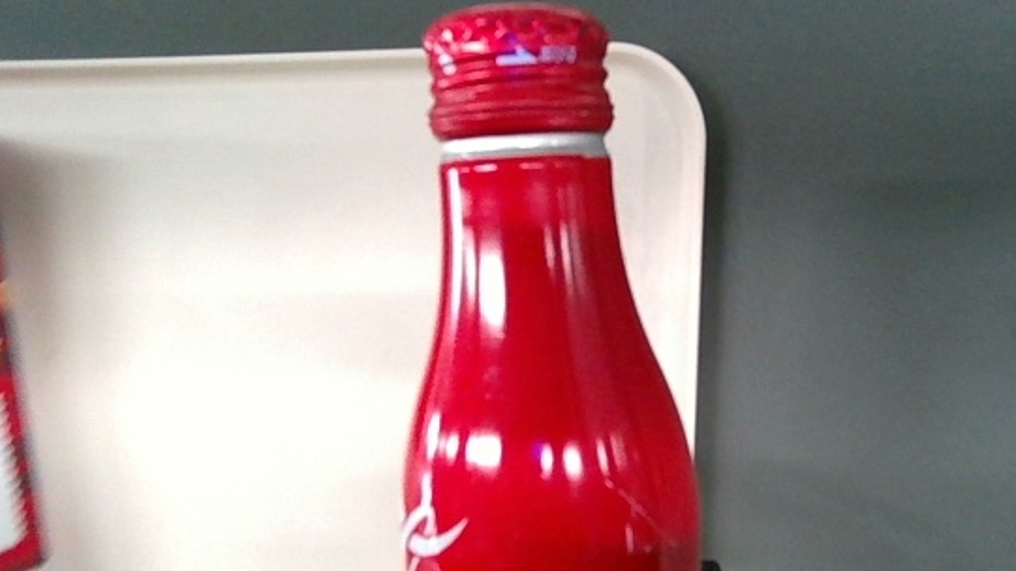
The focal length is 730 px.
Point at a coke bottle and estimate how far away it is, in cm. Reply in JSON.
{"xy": [553, 528], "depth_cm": 10.9}
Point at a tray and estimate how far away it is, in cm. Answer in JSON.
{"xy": [218, 222], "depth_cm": 30.8}
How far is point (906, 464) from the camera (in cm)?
26.7
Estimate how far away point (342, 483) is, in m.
0.32
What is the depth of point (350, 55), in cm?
28.3
